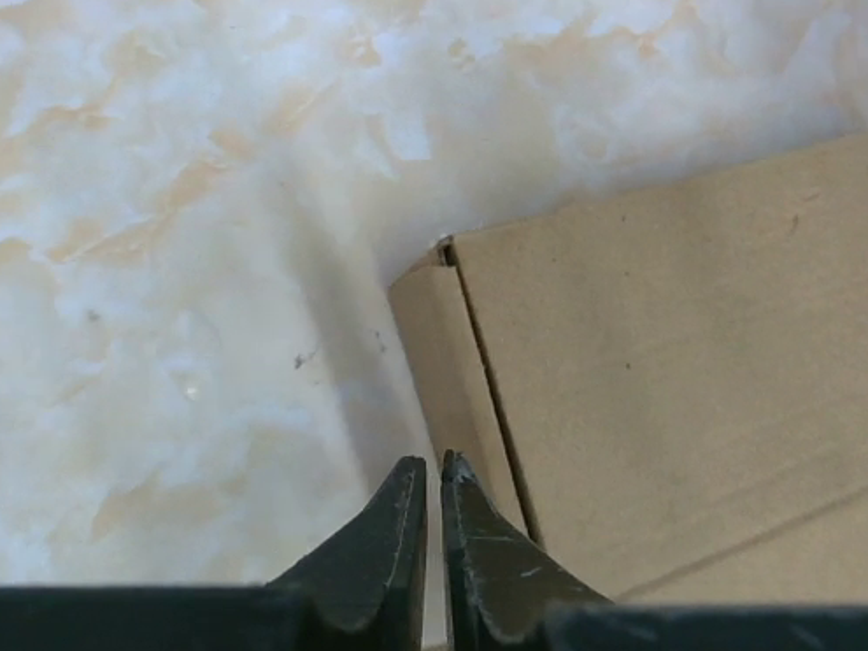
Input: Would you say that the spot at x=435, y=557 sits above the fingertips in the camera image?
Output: no
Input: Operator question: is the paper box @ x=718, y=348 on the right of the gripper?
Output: yes
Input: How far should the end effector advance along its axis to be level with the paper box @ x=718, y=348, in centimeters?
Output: roughly 3.3 cm
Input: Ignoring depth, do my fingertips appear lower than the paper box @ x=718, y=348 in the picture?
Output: yes
